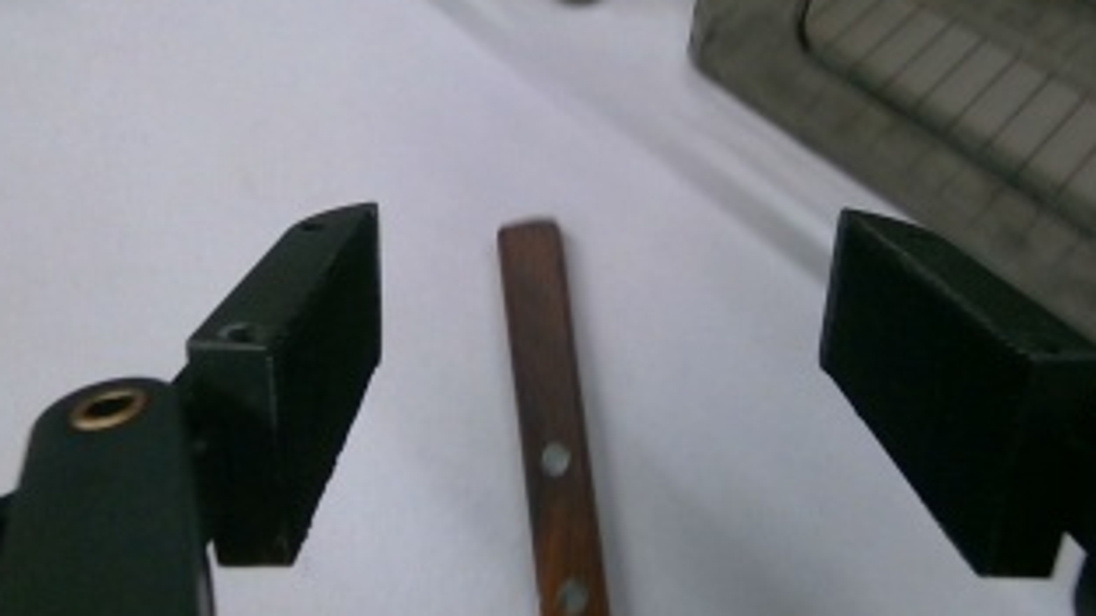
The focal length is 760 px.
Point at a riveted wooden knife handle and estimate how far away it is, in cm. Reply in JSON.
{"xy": [530, 253], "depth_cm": 18.6}
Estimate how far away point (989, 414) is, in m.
0.071
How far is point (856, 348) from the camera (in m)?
0.094
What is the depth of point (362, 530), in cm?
16.3
